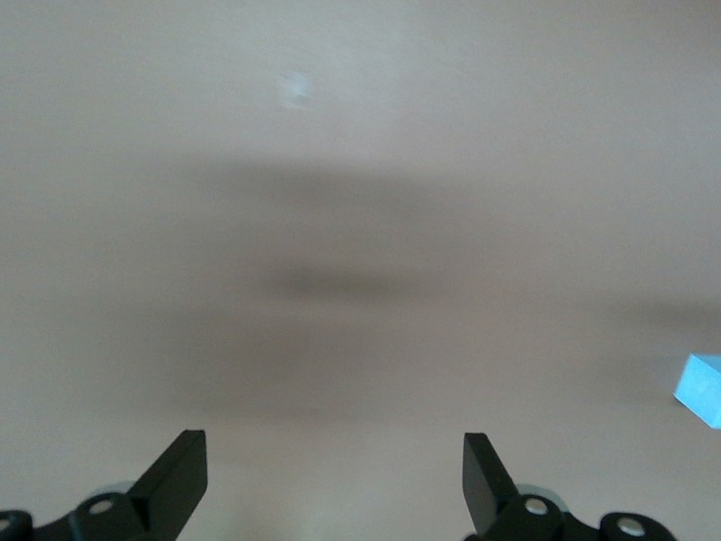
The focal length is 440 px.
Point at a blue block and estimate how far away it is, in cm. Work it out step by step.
Pixel: (700, 386)
Edges: (697, 355), (697, 415)
Apparent size = 415 − 355 = 60 px
Physical size ≈ 7.3 cm
Distance from the camera = focal length × physical size / apparent size = 440 × 7.3 / 60 = 53.5 cm
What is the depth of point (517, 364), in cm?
50.6
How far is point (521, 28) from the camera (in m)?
0.381
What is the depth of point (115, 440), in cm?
50.6
